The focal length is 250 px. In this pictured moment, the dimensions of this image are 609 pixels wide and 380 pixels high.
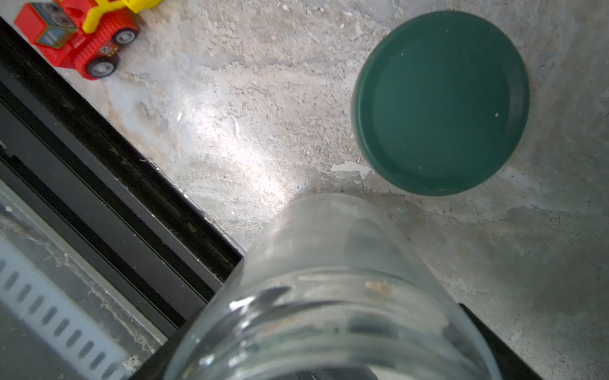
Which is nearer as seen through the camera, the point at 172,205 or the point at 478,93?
the point at 478,93

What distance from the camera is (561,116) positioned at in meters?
0.122

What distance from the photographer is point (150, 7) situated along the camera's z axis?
0.143 metres

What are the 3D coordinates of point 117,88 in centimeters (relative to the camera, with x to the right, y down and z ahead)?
(-11.0, -5.7, 16.0)

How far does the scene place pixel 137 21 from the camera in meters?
0.148

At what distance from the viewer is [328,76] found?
0.138 m

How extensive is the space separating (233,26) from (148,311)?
17.6 cm

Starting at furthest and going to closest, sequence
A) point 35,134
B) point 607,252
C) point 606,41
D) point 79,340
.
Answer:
point 79,340 → point 35,134 → point 607,252 → point 606,41

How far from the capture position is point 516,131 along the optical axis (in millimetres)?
114

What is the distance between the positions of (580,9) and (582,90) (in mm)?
38

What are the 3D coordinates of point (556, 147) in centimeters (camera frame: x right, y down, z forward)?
(14.0, -2.2, 12.5)

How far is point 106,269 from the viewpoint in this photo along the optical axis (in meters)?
0.180

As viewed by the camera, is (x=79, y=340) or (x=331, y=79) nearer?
(x=331, y=79)

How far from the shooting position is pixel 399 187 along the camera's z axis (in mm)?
133

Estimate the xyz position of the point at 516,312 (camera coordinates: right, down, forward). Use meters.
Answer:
(0.131, 0.071, 0.147)

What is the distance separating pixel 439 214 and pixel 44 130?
0.243m

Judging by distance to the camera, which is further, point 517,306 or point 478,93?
point 517,306

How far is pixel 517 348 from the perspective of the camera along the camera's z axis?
15.2cm

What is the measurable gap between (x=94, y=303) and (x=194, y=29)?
176 millimetres

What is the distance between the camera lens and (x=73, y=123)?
166 millimetres

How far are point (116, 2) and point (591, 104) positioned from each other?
0.252 m

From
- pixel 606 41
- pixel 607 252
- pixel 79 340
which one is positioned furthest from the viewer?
pixel 79 340

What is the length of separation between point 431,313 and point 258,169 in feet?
0.388
